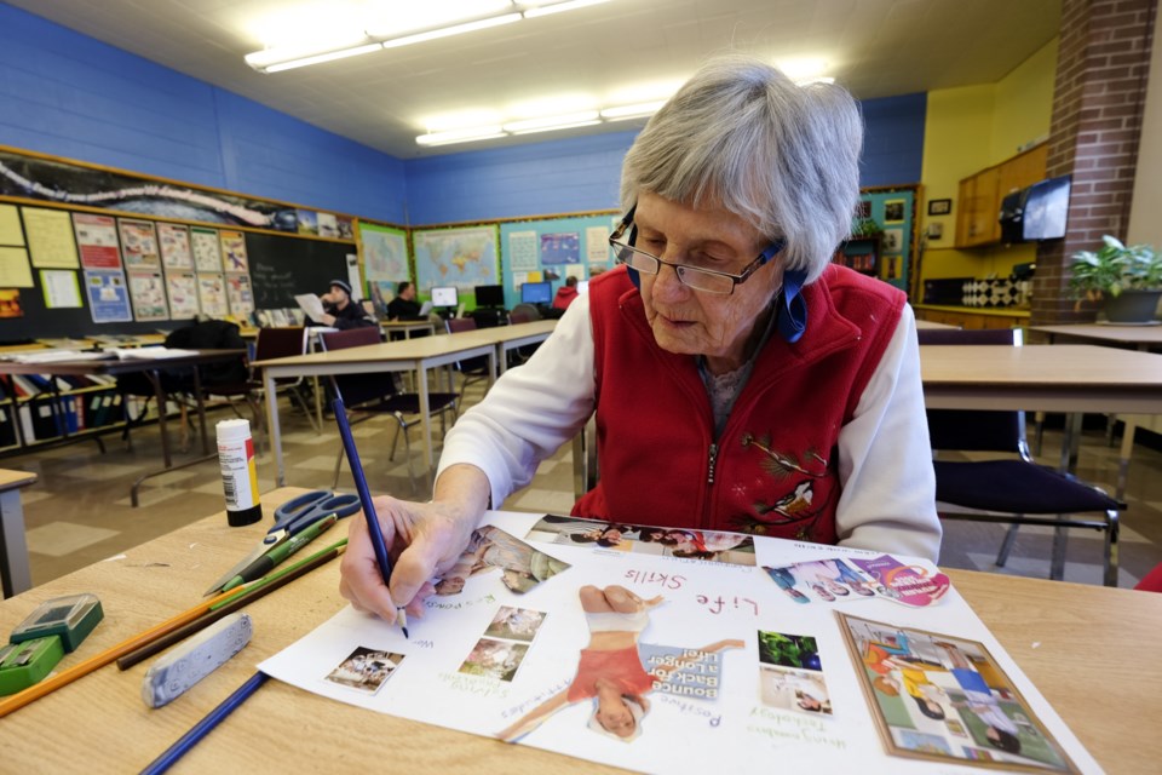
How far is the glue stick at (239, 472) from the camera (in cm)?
72.1
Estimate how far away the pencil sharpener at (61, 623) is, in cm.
47.2
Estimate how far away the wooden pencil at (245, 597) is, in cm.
51.1
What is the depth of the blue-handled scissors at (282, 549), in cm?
70.8
